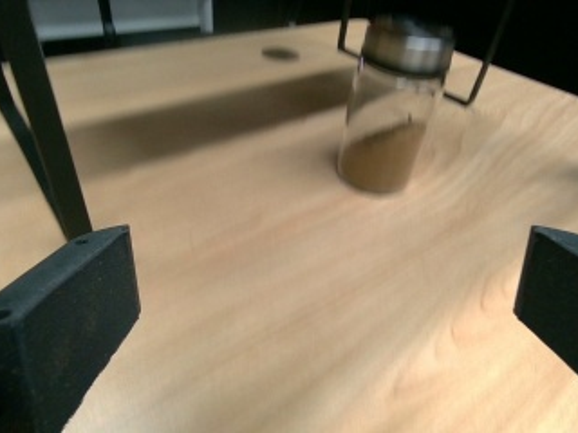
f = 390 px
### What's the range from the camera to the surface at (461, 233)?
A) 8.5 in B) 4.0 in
A

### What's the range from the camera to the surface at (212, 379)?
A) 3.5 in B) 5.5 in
B

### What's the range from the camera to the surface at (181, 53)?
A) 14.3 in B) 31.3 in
A

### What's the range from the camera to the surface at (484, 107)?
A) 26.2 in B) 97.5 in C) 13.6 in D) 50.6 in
C

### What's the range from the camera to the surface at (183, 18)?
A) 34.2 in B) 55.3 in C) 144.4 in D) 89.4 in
B

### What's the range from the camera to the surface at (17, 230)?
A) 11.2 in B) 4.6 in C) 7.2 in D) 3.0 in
C

